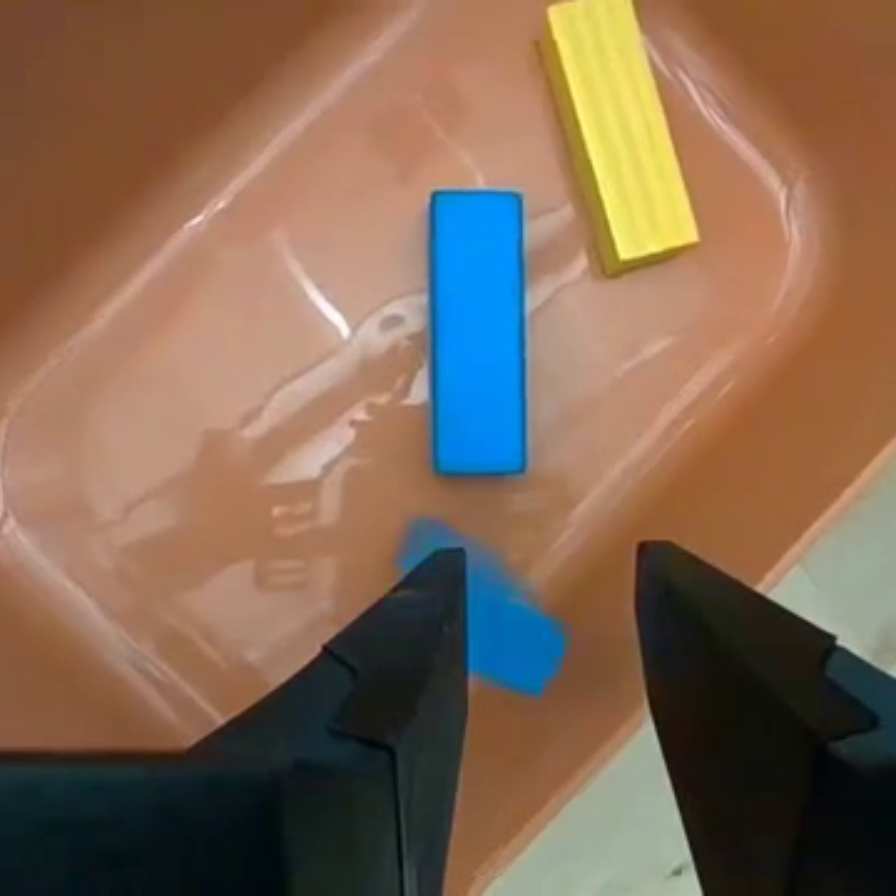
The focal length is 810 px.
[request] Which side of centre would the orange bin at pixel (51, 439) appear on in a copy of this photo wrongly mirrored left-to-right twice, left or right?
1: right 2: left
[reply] 2
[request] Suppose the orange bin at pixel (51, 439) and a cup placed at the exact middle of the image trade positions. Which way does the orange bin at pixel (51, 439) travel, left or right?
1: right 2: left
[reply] 1
